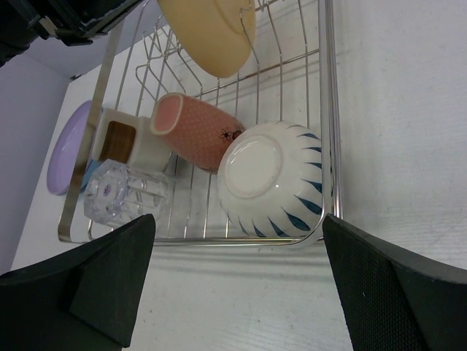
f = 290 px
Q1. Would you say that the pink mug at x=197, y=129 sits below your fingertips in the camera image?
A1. no

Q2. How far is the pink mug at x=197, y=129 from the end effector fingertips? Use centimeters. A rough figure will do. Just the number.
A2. 13

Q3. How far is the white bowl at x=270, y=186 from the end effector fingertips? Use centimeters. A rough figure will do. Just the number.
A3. 7

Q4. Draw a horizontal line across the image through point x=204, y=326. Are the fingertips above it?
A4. yes

